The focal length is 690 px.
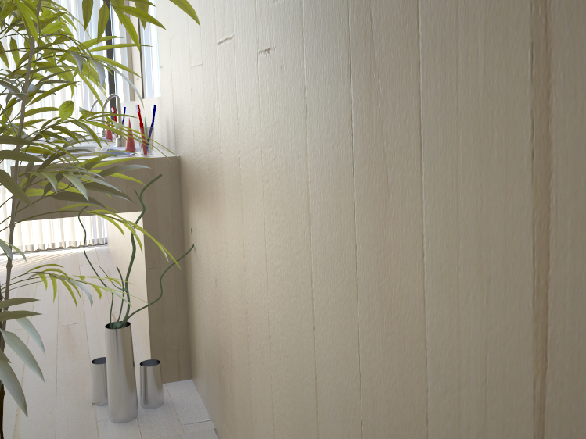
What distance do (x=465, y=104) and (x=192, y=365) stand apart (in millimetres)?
1900

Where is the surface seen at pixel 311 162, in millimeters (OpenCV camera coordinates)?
(29, -90, 1073)

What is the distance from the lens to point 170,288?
7.75 ft

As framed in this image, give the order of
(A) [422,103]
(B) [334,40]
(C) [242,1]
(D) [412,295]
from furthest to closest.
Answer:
1. (C) [242,1]
2. (B) [334,40]
3. (D) [412,295]
4. (A) [422,103]

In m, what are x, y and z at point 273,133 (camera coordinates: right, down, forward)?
(-0.04, -0.16, 1.25)

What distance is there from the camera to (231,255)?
5.49ft

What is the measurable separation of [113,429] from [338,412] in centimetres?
122

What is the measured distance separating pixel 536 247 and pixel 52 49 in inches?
33.8

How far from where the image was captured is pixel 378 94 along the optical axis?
828 millimetres

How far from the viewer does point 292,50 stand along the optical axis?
1.11m

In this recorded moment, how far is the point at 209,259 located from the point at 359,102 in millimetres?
1142

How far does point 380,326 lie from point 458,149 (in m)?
0.30

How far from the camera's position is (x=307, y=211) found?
1.11m

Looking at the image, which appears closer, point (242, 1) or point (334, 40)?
point (334, 40)

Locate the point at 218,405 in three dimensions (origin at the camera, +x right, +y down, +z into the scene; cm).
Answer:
(-21, 52, 199)

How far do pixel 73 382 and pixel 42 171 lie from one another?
5.19 ft

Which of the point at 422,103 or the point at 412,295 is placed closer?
the point at 422,103

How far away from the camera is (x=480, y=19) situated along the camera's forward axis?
62 cm

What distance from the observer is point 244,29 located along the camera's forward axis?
1.38 meters

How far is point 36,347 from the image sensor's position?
280 cm

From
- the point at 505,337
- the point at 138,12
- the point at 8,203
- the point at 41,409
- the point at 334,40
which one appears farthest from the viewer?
the point at 8,203

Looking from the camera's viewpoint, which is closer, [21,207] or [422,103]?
[422,103]

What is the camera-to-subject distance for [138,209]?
2285 millimetres
